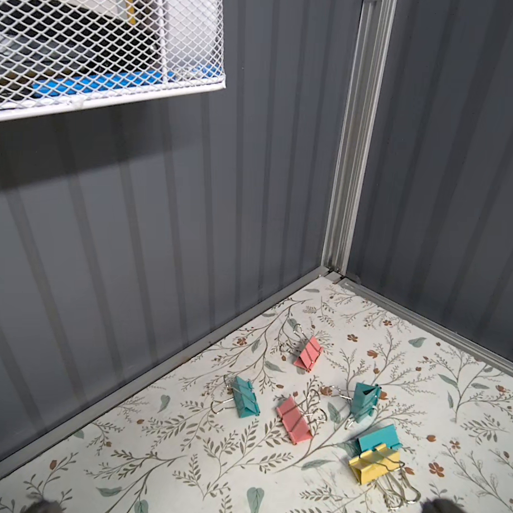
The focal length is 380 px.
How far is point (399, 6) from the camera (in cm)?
54.4
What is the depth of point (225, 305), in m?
0.63
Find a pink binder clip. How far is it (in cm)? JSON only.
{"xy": [290, 414], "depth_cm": 46.9}
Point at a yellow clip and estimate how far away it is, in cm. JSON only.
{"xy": [379, 461], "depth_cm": 40.5}
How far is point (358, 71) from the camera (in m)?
0.60
